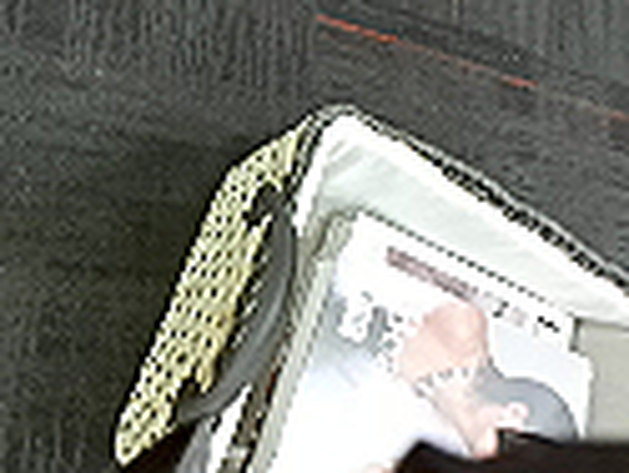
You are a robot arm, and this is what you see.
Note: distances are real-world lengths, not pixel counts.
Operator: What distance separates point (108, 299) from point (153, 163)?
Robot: It comes to 128 mm.
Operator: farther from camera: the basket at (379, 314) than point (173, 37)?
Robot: No.
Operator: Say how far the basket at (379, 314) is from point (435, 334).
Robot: 52 mm or so.
